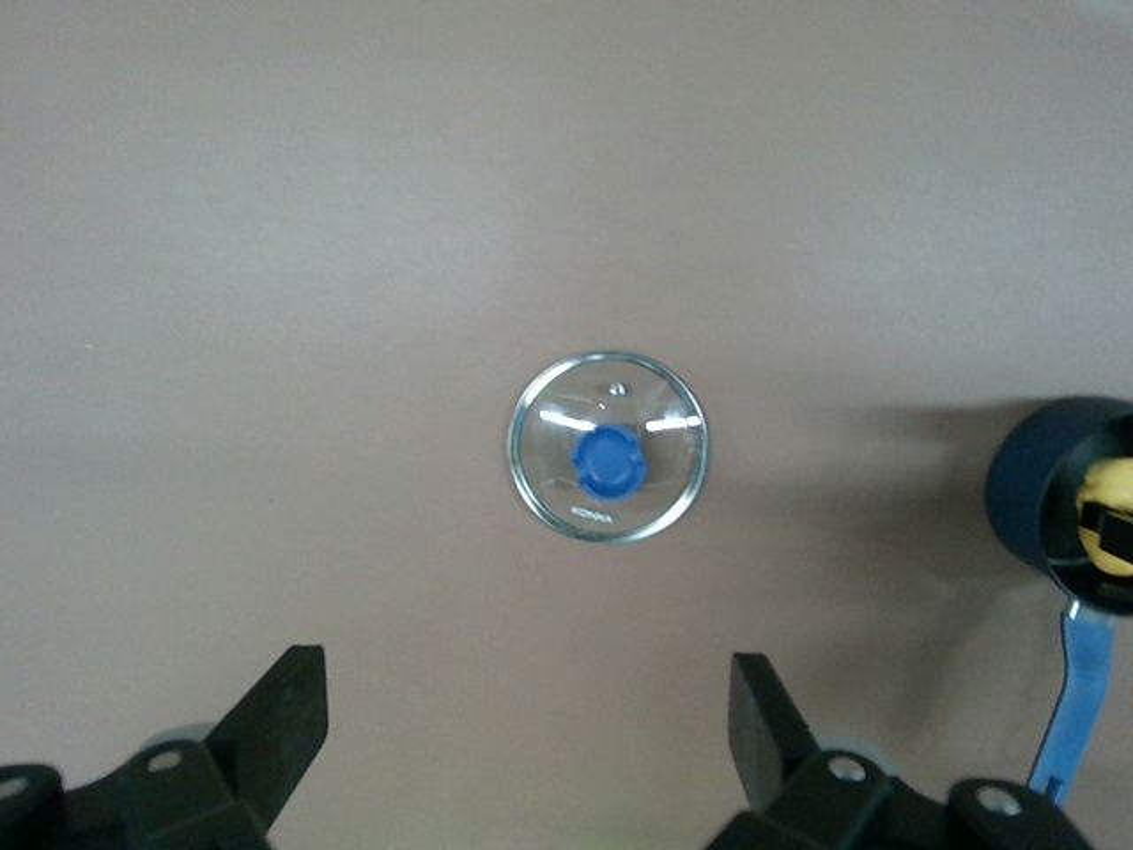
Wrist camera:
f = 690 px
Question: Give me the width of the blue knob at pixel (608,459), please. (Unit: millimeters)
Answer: 54 millimeters

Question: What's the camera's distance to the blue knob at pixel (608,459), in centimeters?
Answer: 55.0 centimeters

